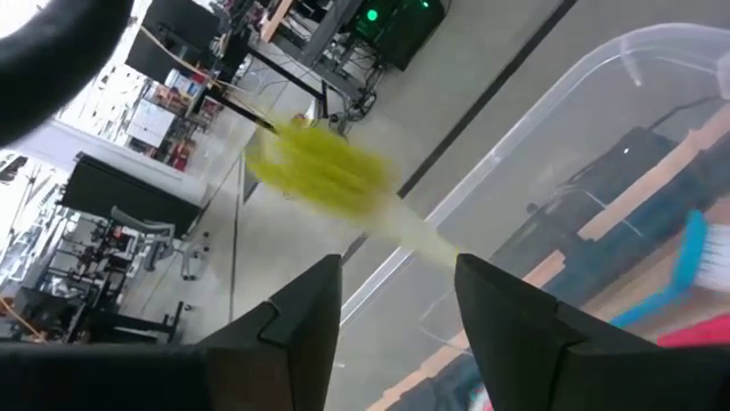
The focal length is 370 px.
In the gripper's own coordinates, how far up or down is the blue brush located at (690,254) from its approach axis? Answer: 3.6 centimetres down
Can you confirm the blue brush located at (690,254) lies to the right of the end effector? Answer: yes
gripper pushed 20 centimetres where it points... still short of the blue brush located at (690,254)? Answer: no
